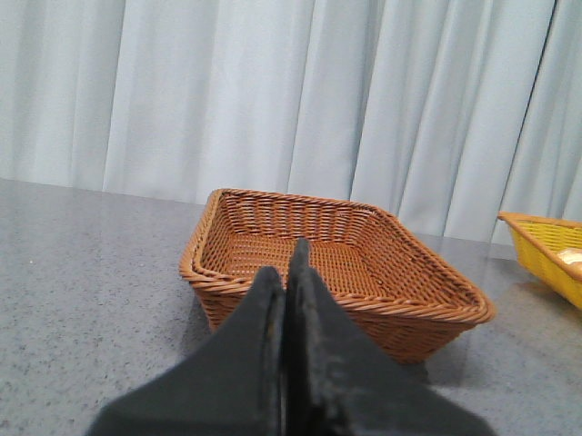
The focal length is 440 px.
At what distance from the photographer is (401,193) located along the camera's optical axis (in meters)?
0.820

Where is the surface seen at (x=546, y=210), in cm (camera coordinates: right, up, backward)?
(48.6, -2.4, -85.7)

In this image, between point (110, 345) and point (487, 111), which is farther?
point (487, 111)

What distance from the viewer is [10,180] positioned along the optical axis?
0.763m

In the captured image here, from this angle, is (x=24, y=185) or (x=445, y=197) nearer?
(x=24, y=185)

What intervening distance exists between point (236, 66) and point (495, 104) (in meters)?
0.456

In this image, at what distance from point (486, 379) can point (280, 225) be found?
0.331 meters

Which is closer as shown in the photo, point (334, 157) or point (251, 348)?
point (251, 348)

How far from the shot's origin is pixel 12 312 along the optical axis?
356mm

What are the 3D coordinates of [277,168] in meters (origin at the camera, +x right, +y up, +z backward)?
(-0.025, 0.052, -0.787)

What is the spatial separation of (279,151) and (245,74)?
141 mm

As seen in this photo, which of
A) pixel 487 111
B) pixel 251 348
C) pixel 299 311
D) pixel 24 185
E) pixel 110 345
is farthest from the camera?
pixel 487 111

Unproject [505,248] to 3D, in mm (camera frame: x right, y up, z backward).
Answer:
(392, -93, -825)

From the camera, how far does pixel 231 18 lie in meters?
0.735

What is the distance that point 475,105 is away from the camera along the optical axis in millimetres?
802

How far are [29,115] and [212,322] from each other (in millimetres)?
602

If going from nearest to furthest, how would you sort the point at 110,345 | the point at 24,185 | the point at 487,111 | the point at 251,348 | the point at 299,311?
the point at 251,348 → the point at 299,311 → the point at 110,345 → the point at 24,185 → the point at 487,111

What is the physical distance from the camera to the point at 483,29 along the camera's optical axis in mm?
774

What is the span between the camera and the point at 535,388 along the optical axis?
360 mm

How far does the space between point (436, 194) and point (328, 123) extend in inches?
9.71

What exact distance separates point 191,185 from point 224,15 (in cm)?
29.0

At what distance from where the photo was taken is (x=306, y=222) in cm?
62.7

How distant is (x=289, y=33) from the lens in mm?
741
